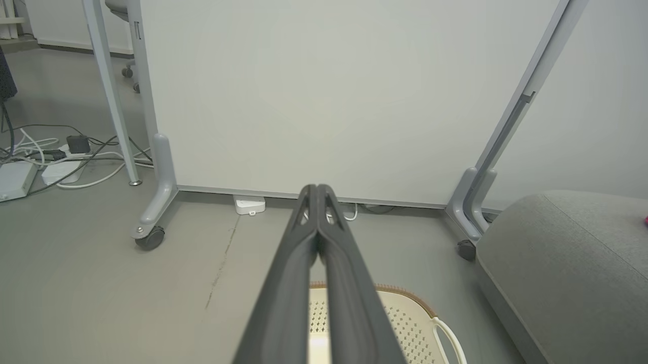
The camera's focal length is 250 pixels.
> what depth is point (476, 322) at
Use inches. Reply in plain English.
23.8 in, roughly.
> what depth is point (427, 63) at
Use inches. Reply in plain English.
24.8 in, roughly.
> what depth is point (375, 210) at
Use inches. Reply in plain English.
36.5 in, roughly.
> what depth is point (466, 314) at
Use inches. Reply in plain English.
24.4 in, roughly.
